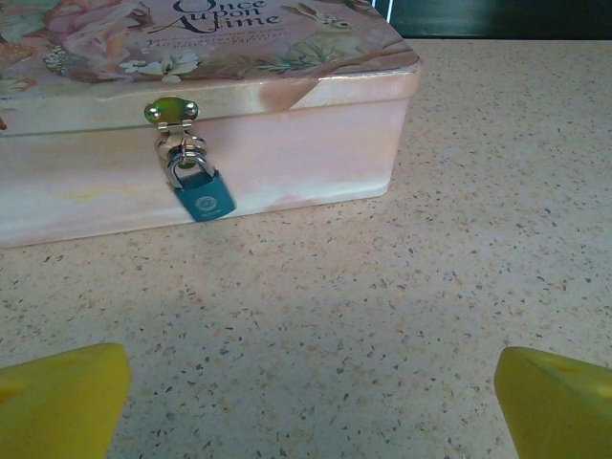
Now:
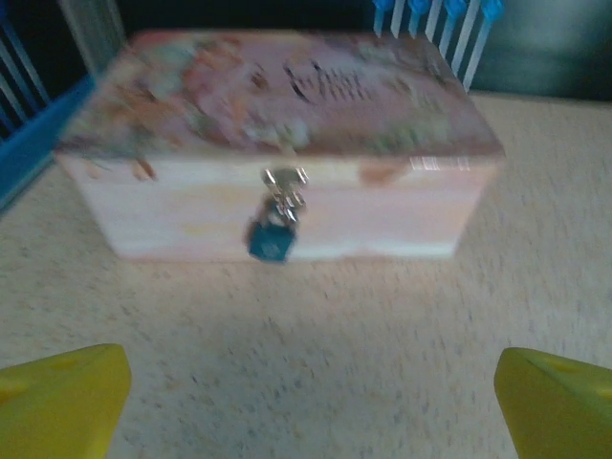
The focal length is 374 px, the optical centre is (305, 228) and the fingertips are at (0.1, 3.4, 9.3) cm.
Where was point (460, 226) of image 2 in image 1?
[388, 155]
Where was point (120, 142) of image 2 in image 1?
out of view
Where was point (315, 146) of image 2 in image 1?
[207, 74]
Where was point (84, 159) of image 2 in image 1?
out of view
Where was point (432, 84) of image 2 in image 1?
[340, 6]
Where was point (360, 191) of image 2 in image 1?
[266, 121]
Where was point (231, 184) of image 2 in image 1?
[108, 127]
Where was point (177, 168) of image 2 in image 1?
[28, 110]
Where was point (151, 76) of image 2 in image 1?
[4, 21]
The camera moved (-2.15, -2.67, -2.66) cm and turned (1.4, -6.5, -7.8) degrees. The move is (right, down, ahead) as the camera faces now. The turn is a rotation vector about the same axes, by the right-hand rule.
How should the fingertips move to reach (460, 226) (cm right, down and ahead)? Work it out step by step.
Same point in image 1: (388, 155)
Lens distortion: small
Without the rotation = (388, 155) rotated by (-1.4, 6.5, 7.8) degrees = (442, 177)
Parallax in y = 177 − 226 = -49 px
Pixels from centre = 177 − 228 = -51 px
Depth = (focal length × move down − pixels from centre × move ahead) / parallax = (374 × (-2.67) − (-51) × (-2.66)) / (-49) = (-998.58 − 135.66) / (-49) = -1134.24 / (-49) = 23.1 cm
Right of the camera = (x − centre x) × depth / focal length = (460 − 305) × 23.1 / 374 = 9.6 cm
Down from the camera = (y − centre y) × depth / focal length = (226 − 228) × 23.1 / 374 = -0.1 cm
From the fingertips = (right, down, depth) − fingertips = (9.6, -0.1, 23.1) − (0.1, 3.4, 9.3) = (9.5, -3.5, 13.8) cm
Would the fingertips close on that exact spot? no
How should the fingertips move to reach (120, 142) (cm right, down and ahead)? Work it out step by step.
Same point in image 1: out of view, so can't triangulate
Depth ≈ 19.7 cm
Right of the camera ≈ -9.9 cm
Down from the camera ≈ -4.6 cm
From the fingertips = (right, down, depth) − fingertips = (-9.9, -4.6, 19.7) − (0.1, 3.4, 9.3) = (-10.0, -8.0, 10.4) cm
Would the fingertips close on that exact spot? no
